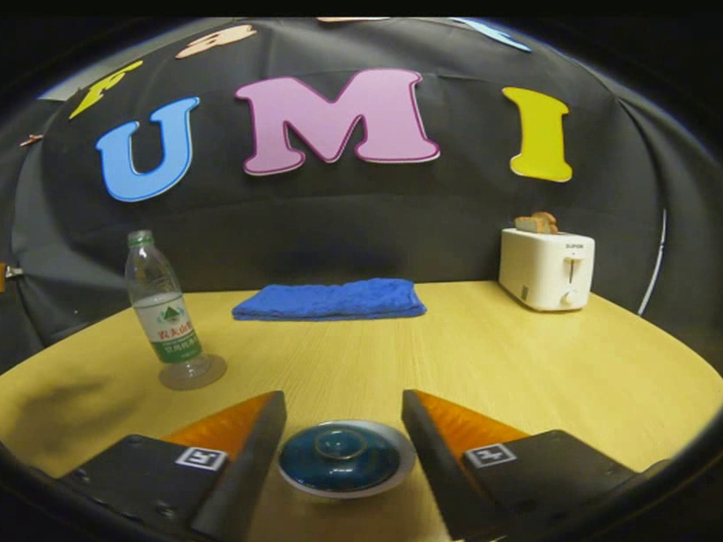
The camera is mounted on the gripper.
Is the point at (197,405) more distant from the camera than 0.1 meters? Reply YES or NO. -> YES
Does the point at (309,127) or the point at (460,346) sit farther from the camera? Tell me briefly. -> I think the point at (309,127).
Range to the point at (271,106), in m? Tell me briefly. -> I'd estimate 0.503 meters.
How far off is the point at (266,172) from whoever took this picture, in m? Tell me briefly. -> It's about 0.570 meters away.
